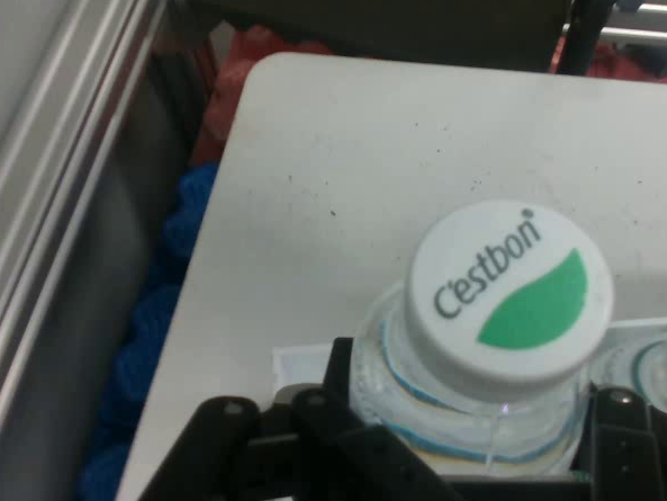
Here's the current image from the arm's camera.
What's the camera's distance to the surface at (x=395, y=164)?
The depth is 49.4 centimeters.
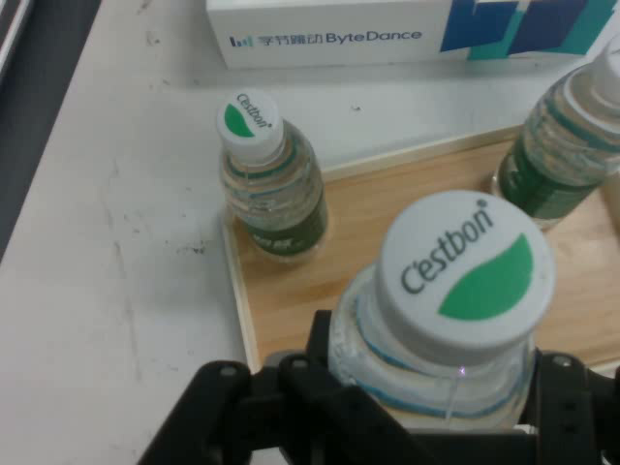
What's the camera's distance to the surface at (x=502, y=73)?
The depth is 49.2 centimeters.
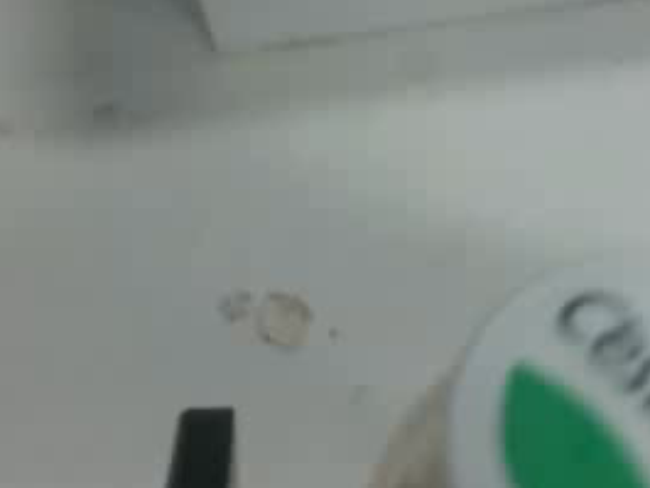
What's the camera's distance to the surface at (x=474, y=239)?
The depth is 32.8 centimeters.
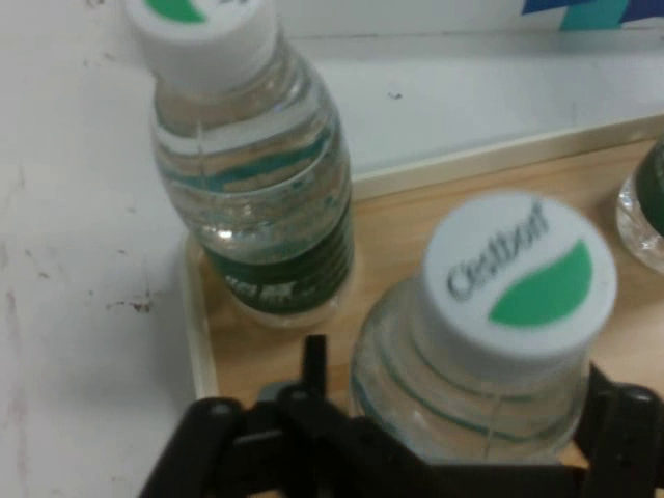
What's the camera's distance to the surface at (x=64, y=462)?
The depth is 28.5 centimeters.
